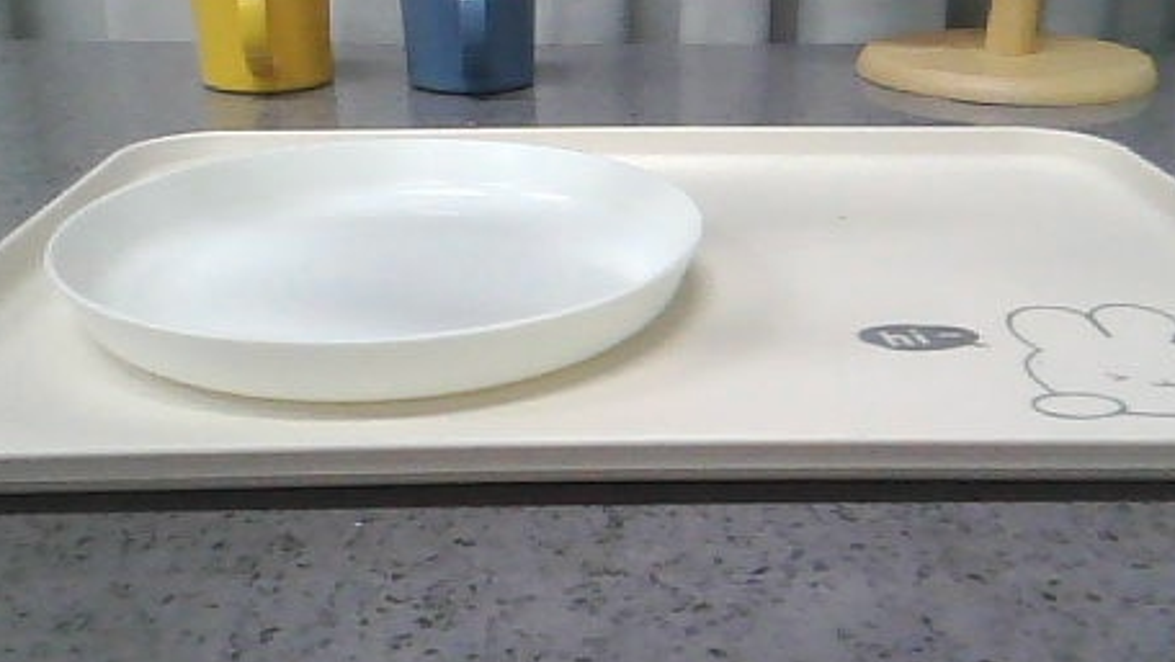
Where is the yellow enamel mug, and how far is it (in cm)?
(261, 6), 60.2 cm
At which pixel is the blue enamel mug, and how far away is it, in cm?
(467, 19), 60.5 cm
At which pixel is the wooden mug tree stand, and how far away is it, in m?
(1011, 63), 0.662 m
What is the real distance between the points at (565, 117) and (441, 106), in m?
0.163
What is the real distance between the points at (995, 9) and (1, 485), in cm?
56.1
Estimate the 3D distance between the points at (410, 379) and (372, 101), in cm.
52.7
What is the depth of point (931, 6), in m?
0.761
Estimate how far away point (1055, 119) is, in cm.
61.4
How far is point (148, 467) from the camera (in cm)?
25.9
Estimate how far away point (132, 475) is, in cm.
26.0
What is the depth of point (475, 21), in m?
0.603
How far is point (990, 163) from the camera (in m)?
0.501
